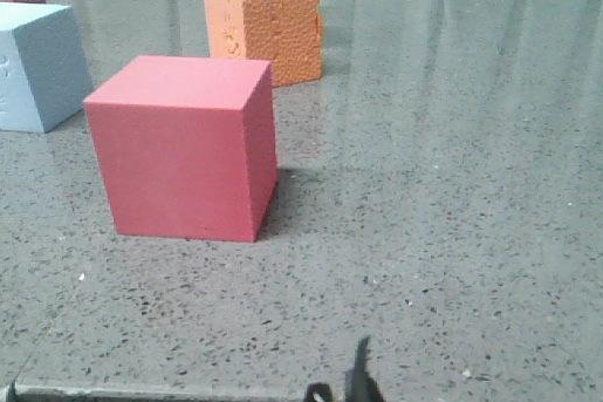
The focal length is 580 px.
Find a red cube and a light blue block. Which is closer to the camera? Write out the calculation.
Red cube: at (180, 125), depth ≈ 22.2 cm
Light blue block: at (25, 73), depth ≈ 32.4 cm
Depths: 22.2 < 32.4
Closer to the camera: red cube
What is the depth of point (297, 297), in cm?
22.1
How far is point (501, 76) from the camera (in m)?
0.433
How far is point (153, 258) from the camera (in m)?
0.241
